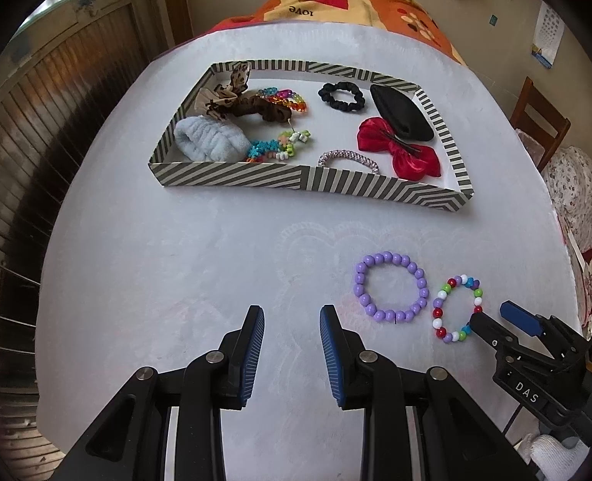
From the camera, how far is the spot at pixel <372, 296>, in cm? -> It's roughly 18.3 cm from the lens.
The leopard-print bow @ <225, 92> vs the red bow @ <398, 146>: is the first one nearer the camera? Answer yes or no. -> Yes.
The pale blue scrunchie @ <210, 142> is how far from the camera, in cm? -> The depth is 19.8 cm.
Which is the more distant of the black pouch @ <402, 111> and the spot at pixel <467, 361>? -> It's the black pouch @ <402, 111>.
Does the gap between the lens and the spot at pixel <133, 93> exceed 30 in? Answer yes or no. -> No.
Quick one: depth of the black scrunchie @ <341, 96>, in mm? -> I'd estimate 293 mm.
